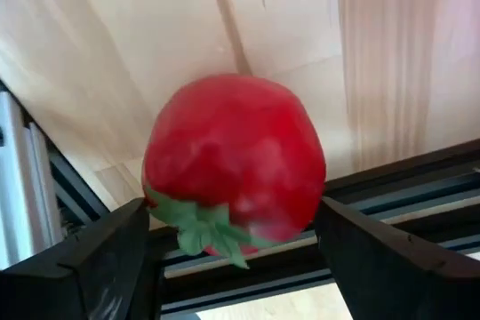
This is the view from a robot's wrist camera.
1. In the gripper's own coordinates, how far up or down is the red tomato-like fruit from its approach axis? (Unit: inches)
up by 0.8
